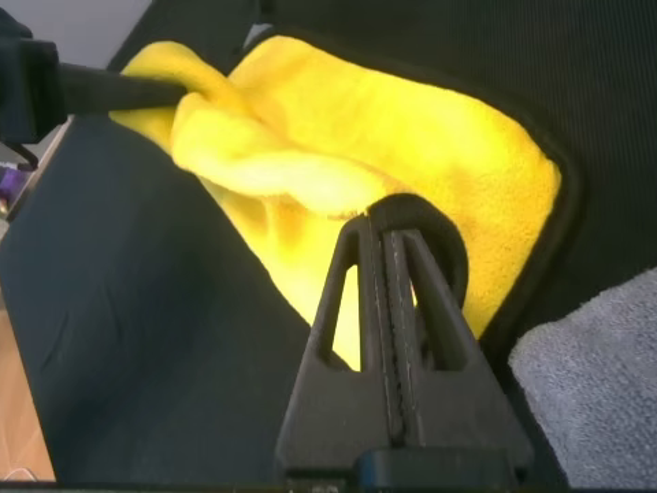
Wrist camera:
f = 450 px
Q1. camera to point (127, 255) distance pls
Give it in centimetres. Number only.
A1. 37.4

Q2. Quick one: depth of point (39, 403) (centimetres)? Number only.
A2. 38.2

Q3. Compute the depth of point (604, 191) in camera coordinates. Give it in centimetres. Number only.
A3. 19.0

